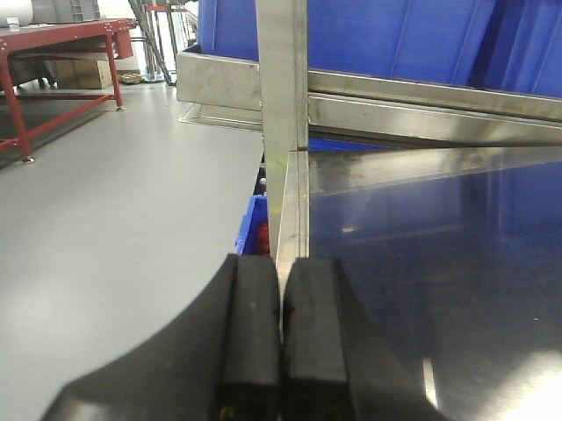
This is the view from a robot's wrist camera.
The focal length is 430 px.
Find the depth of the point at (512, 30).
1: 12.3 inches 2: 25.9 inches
2
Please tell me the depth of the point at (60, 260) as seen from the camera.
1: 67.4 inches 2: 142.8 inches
1
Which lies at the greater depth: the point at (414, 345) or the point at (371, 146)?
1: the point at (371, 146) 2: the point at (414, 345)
1
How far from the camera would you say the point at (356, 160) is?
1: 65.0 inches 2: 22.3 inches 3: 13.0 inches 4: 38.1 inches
2
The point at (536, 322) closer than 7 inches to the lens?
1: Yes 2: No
2
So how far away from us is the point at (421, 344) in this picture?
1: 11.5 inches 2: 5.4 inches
1
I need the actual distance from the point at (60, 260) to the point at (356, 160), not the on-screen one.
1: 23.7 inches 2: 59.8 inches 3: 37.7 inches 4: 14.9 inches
2
